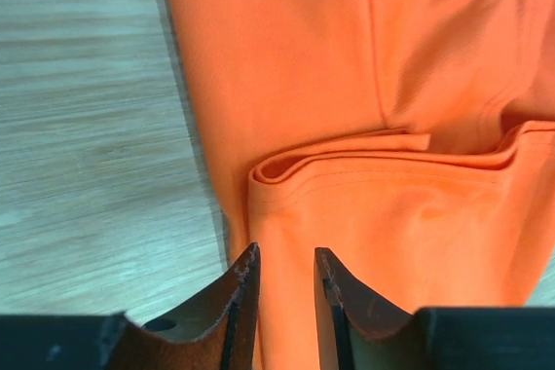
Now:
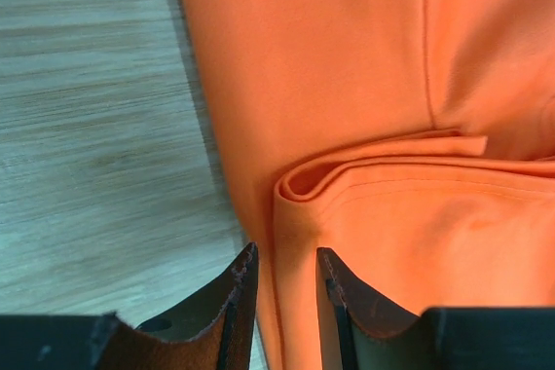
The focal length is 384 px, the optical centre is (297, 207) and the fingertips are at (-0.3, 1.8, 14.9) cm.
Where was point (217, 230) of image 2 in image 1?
[201, 213]
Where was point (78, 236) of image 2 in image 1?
[81, 214]
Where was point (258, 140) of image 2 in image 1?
[235, 135]
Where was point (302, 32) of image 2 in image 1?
[271, 47]
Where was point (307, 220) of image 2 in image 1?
[278, 204]
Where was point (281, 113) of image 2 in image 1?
[254, 113]
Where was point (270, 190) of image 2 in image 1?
[245, 178]
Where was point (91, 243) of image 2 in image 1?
[91, 221]
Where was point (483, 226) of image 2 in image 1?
[433, 216]
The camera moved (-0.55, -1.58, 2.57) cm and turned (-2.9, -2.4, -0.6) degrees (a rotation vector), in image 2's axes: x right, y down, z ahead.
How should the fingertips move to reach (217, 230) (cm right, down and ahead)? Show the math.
Same point in image 1: (201, 213)
Lens distortion: small
Without the rotation = (201, 213) rotated by (2.9, 2.4, 0.6) degrees = (218, 193)
Parallax in y = 193 - 230 = -37 px
Pixels from centre = 193 - 207 = -14 px
Depth = (focal length * move down - pixels from centre * move ahead) / parallax = (384 * (-1.58) - (-14) * 2.57) / (-37) = (-606.72 - (-35.98)) / (-37) = -570.74 / (-37) = 15.4 cm
Right of the camera = (x - centre x) * depth / focal length = (217 - 297) * 15.4 / 384 = -3.2 cm
Down from the camera = (y - centre y) * depth / focal length = (230 - 207) * 15.4 / 384 = 0.9 cm
Offset = (right, down, depth) - fingertips = (-3.2, 0.9, 15.4) - (-0.3, 1.8, 14.9) = (-2.9, -0.9, 0.5) cm
Between the fingers? maybe
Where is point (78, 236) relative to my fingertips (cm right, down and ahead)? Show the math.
Same point in image 1: (81, 214)
Lens distortion: small
Without the rotation = (81, 214) rotated by (2.9, 2.4, 0.6) degrees = (102, 192)
Parallax in y = 192 - 236 = -44 px
Pixels from centre = 192 - 207 = -15 px
Depth = (focal length * move down - pixels from centre * move ahead) / parallax = (384 * (-1.58) - (-15) * 2.57) / (-44) = (-606.72 - (-38.55)) / (-44) = -568.17 / (-44) = 12.9 cm
Right of the camera = (x - centre x) * depth / focal length = (78 - 297) * 12.9 / 384 = -7.4 cm
Down from the camera = (y - centre y) * depth / focal length = (236 - 207) * 12.9 / 384 = 1.0 cm
Offset = (right, down, depth) - fingertips = (-7.4, 1.0, 12.9) - (-0.3, 1.8, 14.9) = (-7.1, -0.8, -2.0) cm
Between the fingers? no
